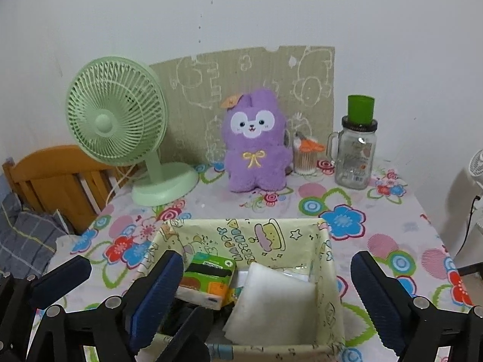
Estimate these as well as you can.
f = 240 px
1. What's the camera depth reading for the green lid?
roughly 38.5 centimetres
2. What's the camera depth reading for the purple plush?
roughly 45.3 centimetres
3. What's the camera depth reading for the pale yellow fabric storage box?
roughly 16.2 centimetres
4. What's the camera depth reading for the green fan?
roughly 32.2 centimetres
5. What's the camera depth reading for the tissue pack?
roughly 23.5 centimetres
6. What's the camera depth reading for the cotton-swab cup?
roughly 50.5 centimetres
